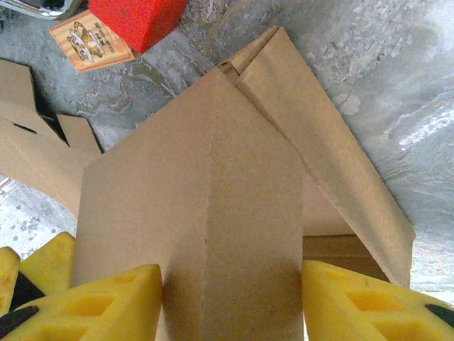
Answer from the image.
How far is it, along the gripper's heading, from the fingertips to the small tiger card? Tell me briefly. -> Still 106 millimetres.
How far is it, along the gripper's heading, from the fingertips to the red block? Tell me briefly. -> Still 59 millimetres.
How far is it, along the gripper's heading, from the fingertips to the box at x=250, y=163? Tell me briefly. -> Still 18 millimetres.
Lateral shift needed to align the end effector with the red block? Tell me briefly. -> Roughly 37 millimetres left.
If I wanted my jaws lined up with the small tiger card, how far would I slide sideways? Tell me briefly. -> It comes to 82 millimetres left.
Verify: TCP axis passes within 22 millimetres of the box at x=250, y=163. Yes or no? -> No.
